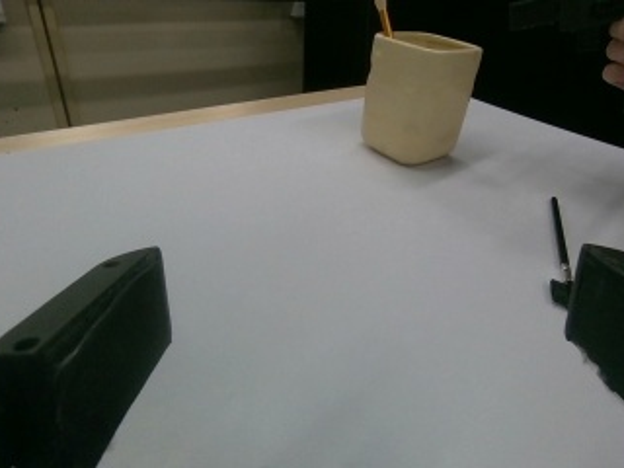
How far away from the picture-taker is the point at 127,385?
73mm

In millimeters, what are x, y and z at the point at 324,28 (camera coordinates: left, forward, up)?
(-40, 1290, 632)

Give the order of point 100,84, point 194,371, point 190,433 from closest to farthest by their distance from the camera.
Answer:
point 190,433 → point 194,371 → point 100,84

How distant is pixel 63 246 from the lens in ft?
0.882

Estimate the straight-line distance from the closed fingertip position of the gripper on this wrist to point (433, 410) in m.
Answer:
0.119

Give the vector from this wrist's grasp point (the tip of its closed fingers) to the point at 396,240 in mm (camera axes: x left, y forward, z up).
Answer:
(-48, 196, 2)

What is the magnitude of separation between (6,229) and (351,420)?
0.249m

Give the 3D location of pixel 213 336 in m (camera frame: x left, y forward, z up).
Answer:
(0.050, 0.219, -0.053)

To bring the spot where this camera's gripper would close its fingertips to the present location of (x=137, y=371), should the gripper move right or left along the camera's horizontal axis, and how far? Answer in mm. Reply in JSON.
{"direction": "left", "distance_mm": 45}

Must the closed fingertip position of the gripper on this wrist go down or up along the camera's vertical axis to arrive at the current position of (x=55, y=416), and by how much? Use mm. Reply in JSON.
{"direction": "down", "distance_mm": 17}

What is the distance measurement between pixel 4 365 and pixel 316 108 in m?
0.520

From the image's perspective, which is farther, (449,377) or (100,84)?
(100,84)

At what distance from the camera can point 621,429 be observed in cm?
19.3

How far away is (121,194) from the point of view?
32.6 cm

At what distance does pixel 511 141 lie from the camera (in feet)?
1.668

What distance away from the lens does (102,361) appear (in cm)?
6.6

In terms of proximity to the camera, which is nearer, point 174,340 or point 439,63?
point 174,340

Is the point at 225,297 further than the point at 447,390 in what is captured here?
Yes

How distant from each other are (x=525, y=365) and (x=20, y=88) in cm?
148.3

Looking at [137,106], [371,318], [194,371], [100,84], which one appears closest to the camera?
[194,371]

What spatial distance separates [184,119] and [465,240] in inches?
14.30

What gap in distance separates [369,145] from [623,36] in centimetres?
22.7

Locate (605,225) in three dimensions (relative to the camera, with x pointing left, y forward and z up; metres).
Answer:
(-0.254, 0.355, 0.008)

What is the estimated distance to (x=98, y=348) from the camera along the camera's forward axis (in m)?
0.064

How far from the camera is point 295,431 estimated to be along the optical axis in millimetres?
180

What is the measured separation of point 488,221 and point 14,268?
33.3 cm

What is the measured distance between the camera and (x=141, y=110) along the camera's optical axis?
148.7 cm
